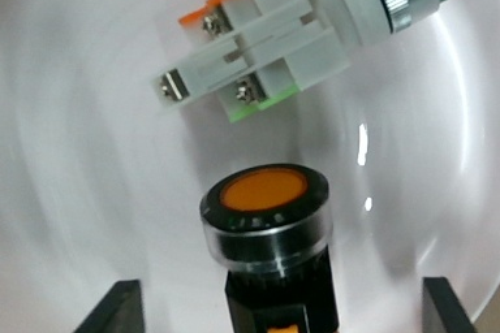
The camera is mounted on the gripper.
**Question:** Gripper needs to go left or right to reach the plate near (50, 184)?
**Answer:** The plate near (50, 184)? left.

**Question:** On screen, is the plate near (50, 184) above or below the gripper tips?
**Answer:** The plate near (50, 184) appears above the gripper tips in the image.

